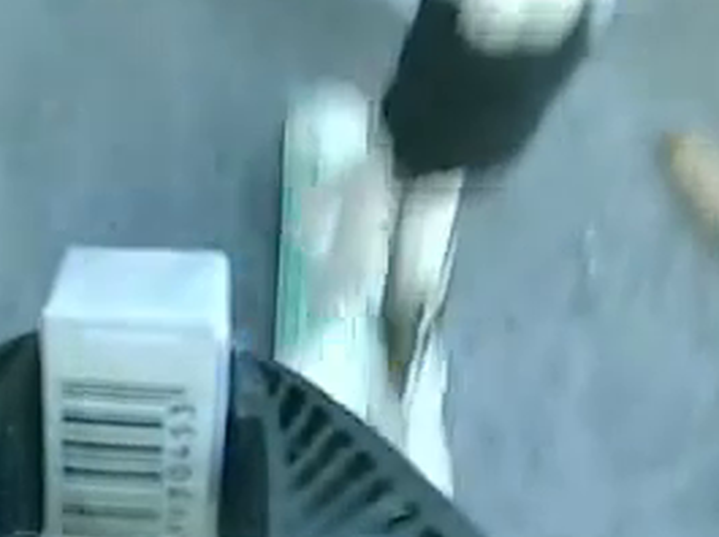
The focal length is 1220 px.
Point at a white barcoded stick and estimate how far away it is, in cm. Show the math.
Position in the image: (112, 394)
Edges: (44, 522), (215, 522)
Span in the image = 215 - 44 = 171 px
Real span: about 1.7 cm
Distance = focal length * real span / span in the image = 1220 * 1.7 / 171 = 12.1 cm
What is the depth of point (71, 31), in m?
0.315
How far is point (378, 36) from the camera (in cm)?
32.0
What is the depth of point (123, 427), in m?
0.118
